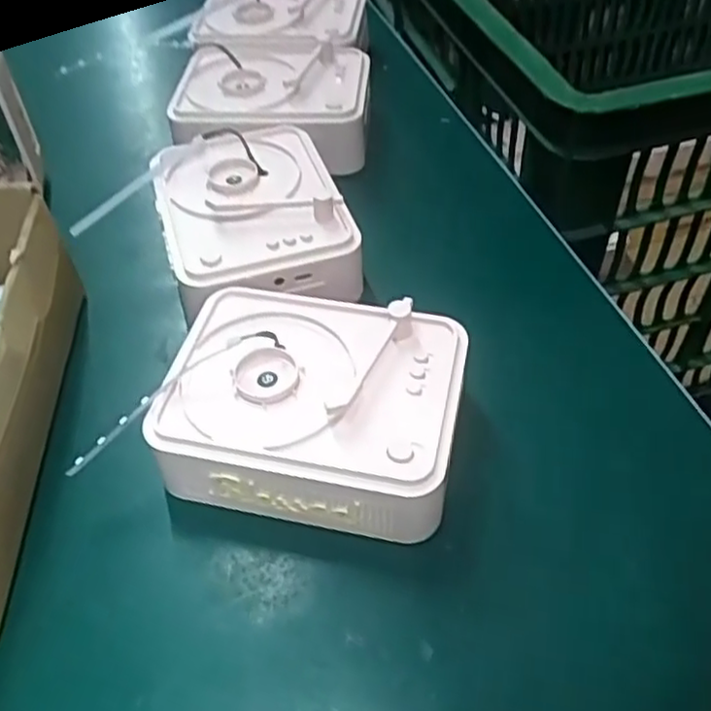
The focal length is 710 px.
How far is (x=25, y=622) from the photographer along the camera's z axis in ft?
0.924

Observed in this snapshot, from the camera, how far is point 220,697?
26.3 cm

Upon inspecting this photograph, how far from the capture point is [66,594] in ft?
0.955

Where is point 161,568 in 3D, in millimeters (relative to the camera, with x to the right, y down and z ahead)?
(-81, 89, 298)

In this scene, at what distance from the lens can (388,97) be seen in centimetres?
52.4

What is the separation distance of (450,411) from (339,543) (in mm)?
73

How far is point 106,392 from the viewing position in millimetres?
361

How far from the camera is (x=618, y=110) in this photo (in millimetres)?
377

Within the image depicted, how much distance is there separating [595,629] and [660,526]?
0.058m

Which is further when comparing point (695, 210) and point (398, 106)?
point (398, 106)

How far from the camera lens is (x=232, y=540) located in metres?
0.303

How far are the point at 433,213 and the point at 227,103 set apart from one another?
15.2 cm

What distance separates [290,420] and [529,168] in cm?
27.3

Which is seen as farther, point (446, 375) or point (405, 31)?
point (405, 31)

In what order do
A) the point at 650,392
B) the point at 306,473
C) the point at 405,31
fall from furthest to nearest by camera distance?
the point at 405,31 > the point at 650,392 > the point at 306,473

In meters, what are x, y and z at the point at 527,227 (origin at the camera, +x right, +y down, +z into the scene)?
(0.108, -0.080, 0.446)

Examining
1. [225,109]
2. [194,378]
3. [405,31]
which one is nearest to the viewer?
[194,378]

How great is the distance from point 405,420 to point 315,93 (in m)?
0.260

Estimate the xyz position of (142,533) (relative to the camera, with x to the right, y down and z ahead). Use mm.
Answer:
(-92, 77, 308)

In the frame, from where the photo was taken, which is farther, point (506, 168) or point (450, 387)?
point (506, 168)

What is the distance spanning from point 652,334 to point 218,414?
39.9cm

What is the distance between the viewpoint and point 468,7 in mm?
464

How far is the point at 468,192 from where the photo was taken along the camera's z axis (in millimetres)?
471
